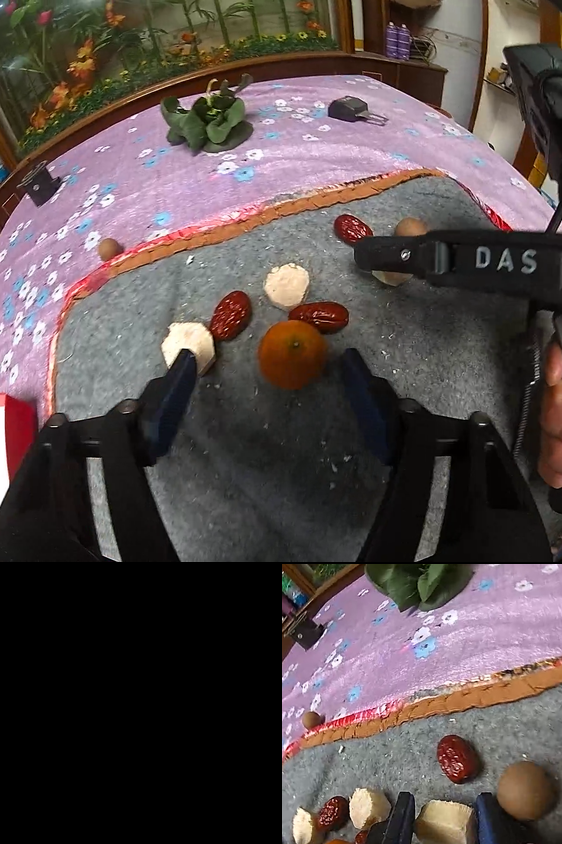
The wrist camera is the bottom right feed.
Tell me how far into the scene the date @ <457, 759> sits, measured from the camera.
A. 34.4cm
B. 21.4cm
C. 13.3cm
C
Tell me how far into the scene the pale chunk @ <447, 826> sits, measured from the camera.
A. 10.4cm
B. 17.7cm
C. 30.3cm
A
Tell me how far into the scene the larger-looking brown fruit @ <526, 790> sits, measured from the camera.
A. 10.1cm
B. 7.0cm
A
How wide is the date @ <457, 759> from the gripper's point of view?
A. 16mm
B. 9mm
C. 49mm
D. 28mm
D
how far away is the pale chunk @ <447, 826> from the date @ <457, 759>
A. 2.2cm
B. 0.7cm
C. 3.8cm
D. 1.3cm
C
